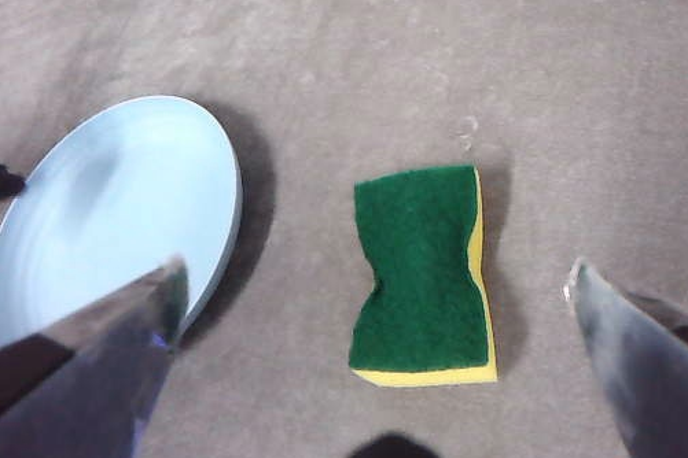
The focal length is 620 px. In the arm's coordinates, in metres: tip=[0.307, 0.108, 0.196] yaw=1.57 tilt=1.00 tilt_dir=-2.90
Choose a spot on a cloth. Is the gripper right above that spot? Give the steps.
Cloth: pixel (420, 270)
Going straight down, the gripper lands at: (524, 427)
Gap right in the picture ≈ -0.034 m
Gap up in the picture ≈ 0.064 m
Picture right, in the arm's axes = (cos(yaw), sin(yaw)) = (cos(1.57), sin(1.57)) = (0.001, 1.000)
Picture up, in the arm's axes = (-sin(yaw), cos(yaw)) = (-1.000, 0.001)
Move = gap right × picture right + gap up × picture up = -0.034 × (0.001, 1.000) + 0.064 × (-1.000, 0.001) = (-0.064, -0.034) m
Target = tip + move = (0.307, 0.108) + (-0.064, -0.034) = (0.243, 0.074) m
Length of the move = √((-0.064)² + (-0.034)²) = 0.072 m
Lined up (within 0.02 m)? 0.072 ≥ 0.02, so no
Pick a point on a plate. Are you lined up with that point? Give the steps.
Plate: pixel (111, 220)
Going straight down, the gripper lands at: (524, 427)
Gap right in the picture ≈ -0.263 m
Gap up in the picture ≈ 0.145 m
Picture right, in the arm's axes = (cos(yaw), sin(yaw)) = (cos(1.57), sin(1.57)) = (0.001, 1.000)
Picture up, in the arm's axes = (-sin(yaw), cos(yaw)) = (-1.000, 0.001)
Move = gap right × picture right + gap up × picture up = -0.263 × (0.001, 1.000) + 0.145 × (-1.000, 0.001) = (-0.145, -0.263) m
Target = tip + move = (0.307, 0.108) + (-0.145, -0.263) = (0.162, -0.155) m
Length of the move = √((-0.145)² + (-0.263)²) = 0.300 m
Lined up (within 0.02 m)? 0.300 ≥ 0.02, so no
